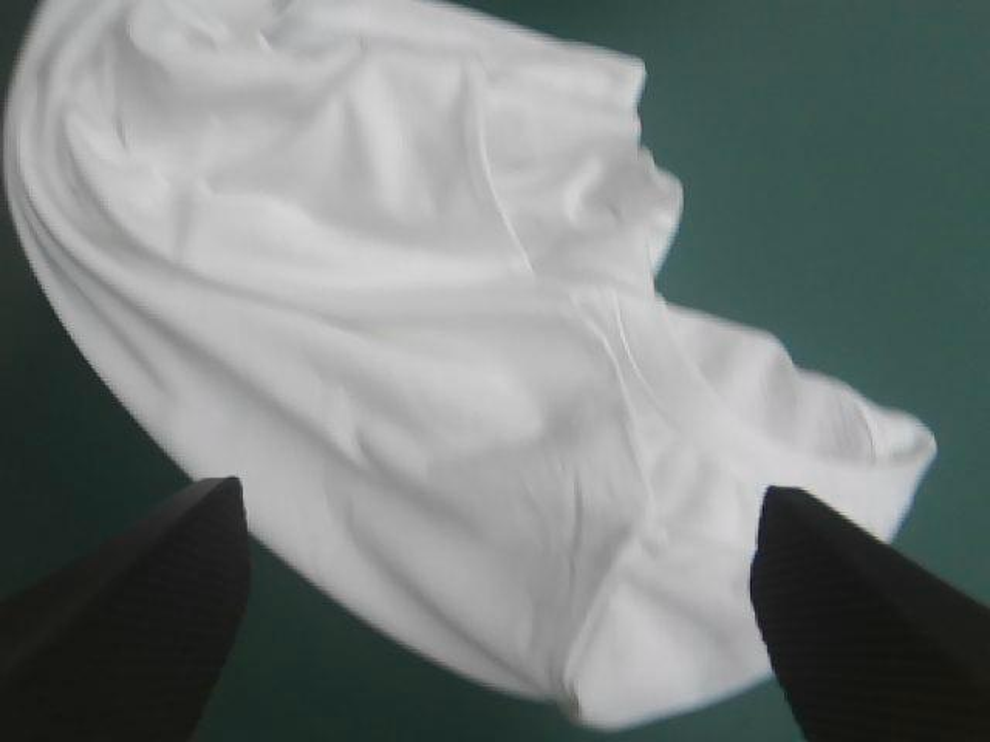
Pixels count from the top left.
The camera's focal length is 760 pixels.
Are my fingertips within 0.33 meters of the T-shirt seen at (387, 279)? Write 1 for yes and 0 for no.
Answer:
1
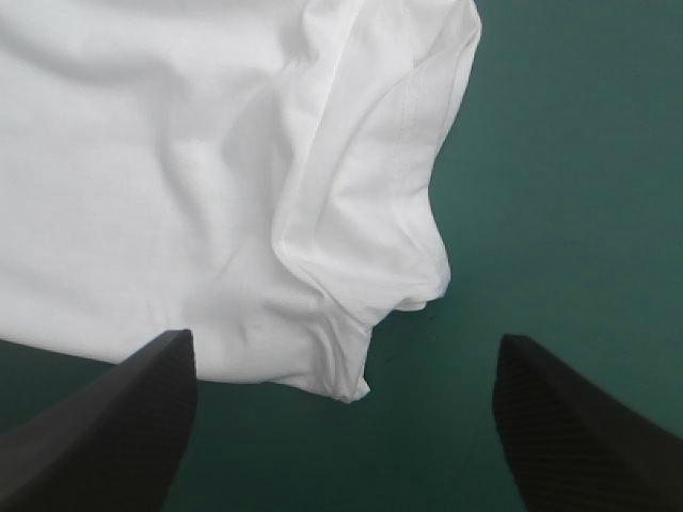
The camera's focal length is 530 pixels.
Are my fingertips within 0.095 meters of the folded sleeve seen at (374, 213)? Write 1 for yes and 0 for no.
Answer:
0
